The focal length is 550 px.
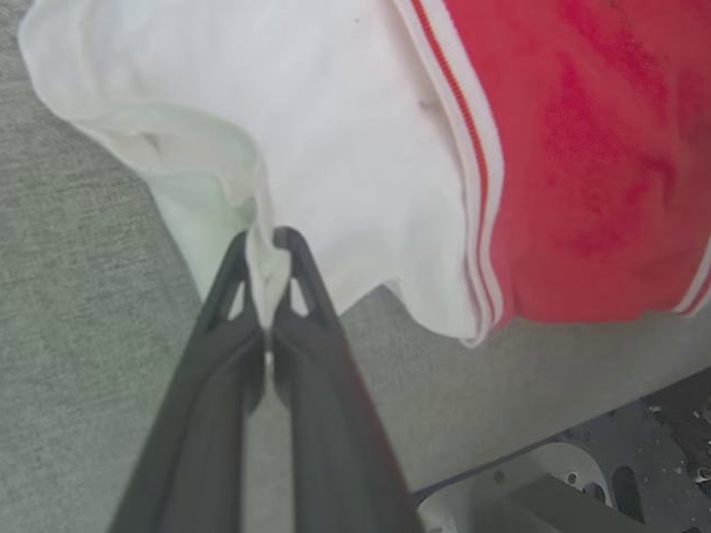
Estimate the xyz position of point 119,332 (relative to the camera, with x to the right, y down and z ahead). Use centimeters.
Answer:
(-5.7, 1.6, 12.7)

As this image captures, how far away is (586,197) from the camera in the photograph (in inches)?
6.39

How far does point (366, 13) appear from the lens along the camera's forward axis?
5.32 inches

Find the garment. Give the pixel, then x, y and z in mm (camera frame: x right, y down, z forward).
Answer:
[643,22], at (87, -73, 164)

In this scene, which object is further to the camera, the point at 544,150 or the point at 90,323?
the point at 544,150

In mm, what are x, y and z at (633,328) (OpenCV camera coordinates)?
(94, 21, 198)

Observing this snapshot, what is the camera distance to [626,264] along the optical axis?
166 mm

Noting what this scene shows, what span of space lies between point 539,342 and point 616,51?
9.1 cm

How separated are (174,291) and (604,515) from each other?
34.2cm

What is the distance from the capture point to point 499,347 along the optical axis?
0.573 feet

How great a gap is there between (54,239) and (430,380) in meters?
0.11

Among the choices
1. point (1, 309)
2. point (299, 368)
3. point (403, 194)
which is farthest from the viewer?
point (403, 194)

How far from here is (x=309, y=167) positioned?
0.438 ft

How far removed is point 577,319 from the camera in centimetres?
16.6

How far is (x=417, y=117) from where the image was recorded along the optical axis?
14.3 centimetres

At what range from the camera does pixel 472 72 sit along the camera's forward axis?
14.3 cm

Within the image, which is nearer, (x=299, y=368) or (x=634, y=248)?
(x=299, y=368)

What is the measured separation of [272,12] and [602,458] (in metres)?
0.48
